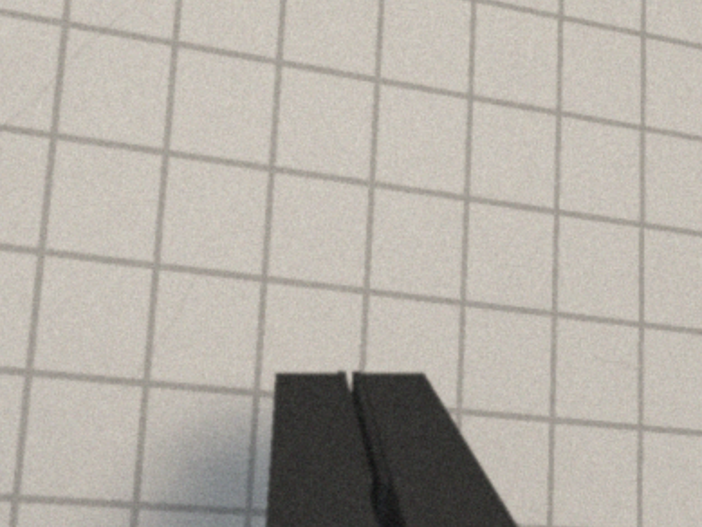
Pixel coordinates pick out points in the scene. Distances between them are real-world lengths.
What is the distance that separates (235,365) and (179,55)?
39 mm

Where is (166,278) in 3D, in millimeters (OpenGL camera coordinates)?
(-22, -2, -139)

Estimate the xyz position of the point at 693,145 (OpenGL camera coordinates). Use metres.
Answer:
(0.049, 0.017, -0.176)

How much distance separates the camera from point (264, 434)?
0.467ft

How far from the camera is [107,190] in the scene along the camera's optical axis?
13.7cm

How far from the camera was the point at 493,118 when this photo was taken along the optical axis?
0.162m

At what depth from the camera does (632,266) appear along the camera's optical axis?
0.169m

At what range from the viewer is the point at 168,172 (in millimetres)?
140

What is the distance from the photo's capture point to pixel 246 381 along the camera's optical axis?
14.2cm

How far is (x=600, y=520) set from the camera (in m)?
0.162

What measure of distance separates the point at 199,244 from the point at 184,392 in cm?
1.8

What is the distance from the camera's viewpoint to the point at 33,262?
0.432 feet

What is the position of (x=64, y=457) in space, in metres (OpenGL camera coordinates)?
(-0.033, -0.022, -0.131)

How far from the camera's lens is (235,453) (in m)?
0.140
